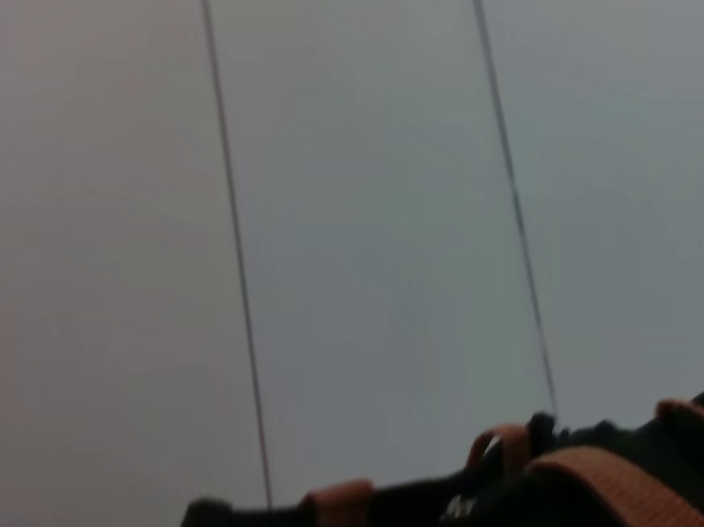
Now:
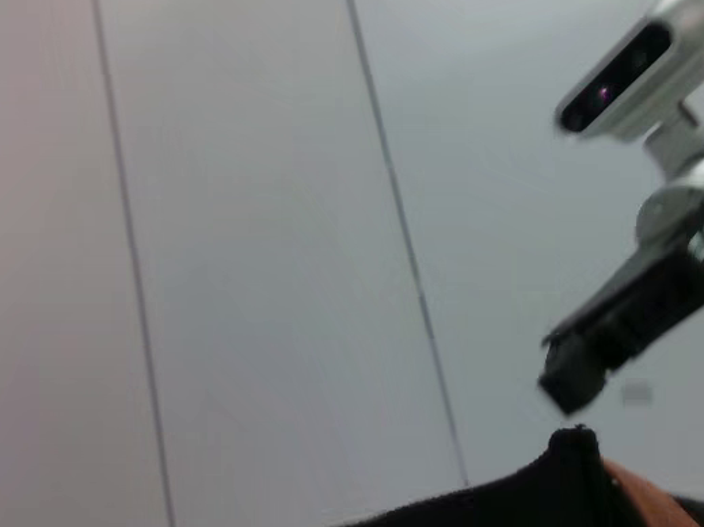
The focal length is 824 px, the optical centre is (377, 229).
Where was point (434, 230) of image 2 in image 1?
[522, 106]
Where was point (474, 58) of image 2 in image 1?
out of view
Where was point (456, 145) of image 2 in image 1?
[553, 15]
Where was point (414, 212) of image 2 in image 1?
[503, 86]
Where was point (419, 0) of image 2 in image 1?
out of view
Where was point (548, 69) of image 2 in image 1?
out of view
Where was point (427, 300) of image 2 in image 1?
[510, 177]
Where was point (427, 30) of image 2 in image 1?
out of view
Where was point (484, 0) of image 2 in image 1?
out of view
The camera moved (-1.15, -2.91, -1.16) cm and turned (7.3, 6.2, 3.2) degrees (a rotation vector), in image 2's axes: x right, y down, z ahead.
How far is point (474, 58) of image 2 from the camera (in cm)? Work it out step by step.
In image 1: out of view, so can't triangulate
Estimated depth ≈ 105.1 cm
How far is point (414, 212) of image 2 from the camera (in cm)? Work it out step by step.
In image 1: (503, 86)
Lens distortion: small
With the camera's turn undone = (503, 86) rotated by (-7.3, -6.2, -3.2) degrees = (407, 189)
Shift in y = 189 - 212 = -23 px
Pixels from centre = 189 - 229 = -40 px
Depth = (focal length · move down - pixels from centre · move ahead) / shift = (824 · (-2.91) - (-40) · (-1.16)) / (-23) = (-2397.84 - 46.4) / (-23) = -2444.24 / (-23) = 106.3 cm
